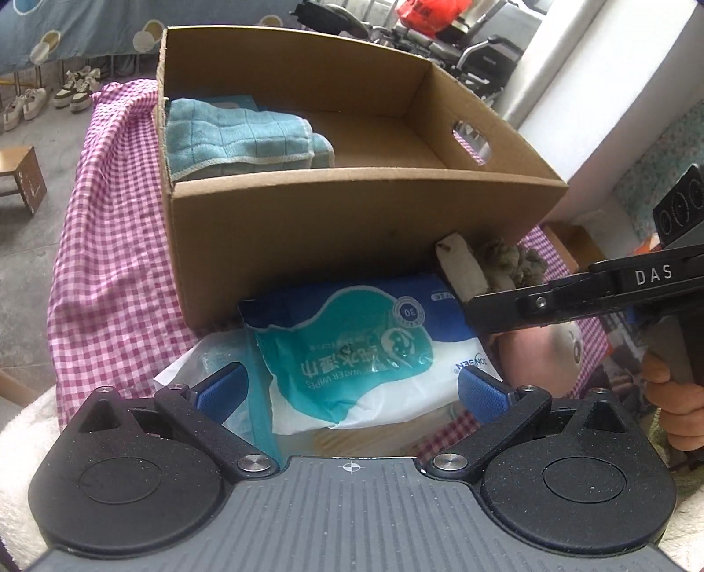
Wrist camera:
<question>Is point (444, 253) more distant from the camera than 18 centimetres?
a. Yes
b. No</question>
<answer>a.</answer>
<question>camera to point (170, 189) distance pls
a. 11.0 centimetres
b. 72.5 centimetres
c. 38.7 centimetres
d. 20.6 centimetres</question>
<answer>a.</answer>
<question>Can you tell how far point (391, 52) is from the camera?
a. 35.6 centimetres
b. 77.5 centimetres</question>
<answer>a.</answer>
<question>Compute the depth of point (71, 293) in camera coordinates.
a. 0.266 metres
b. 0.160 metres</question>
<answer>b.</answer>
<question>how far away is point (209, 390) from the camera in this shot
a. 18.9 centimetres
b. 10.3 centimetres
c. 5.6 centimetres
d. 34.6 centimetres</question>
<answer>b.</answer>
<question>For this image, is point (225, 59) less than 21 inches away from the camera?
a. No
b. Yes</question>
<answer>b.</answer>
